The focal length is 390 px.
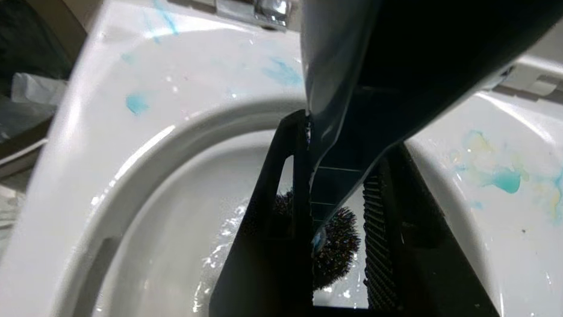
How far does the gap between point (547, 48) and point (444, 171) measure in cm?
11.1

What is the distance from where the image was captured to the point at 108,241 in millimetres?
299

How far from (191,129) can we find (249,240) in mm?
220

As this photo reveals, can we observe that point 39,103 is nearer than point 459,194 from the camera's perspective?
No

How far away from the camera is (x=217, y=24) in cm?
30.6

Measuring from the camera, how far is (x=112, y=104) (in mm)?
284

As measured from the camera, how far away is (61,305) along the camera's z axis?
9.91 inches

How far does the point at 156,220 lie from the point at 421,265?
303mm

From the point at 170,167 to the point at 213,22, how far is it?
0.396 feet

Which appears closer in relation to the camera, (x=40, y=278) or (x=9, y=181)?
(x=40, y=278)

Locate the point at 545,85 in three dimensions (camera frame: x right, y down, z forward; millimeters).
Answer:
(203, -56, 285)

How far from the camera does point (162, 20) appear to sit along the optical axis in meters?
0.30

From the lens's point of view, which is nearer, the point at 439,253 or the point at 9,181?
the point at 439,253

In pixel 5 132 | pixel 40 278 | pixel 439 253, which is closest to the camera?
pixel 439 253

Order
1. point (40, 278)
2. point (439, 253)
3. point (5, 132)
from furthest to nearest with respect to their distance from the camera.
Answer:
point (5, 132) → point (40, 278) → point (439, 253)

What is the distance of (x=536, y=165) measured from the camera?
0.29m

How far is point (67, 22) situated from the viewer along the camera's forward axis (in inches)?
17.31

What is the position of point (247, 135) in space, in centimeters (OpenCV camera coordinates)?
(-2.9, -2.1, 34.3)

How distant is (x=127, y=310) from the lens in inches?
13.37

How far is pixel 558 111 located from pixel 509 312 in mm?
166

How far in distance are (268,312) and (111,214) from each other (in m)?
0.24

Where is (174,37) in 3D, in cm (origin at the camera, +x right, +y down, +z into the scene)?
(-8.3, -9.5, 30.1)

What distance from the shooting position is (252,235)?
0.08m
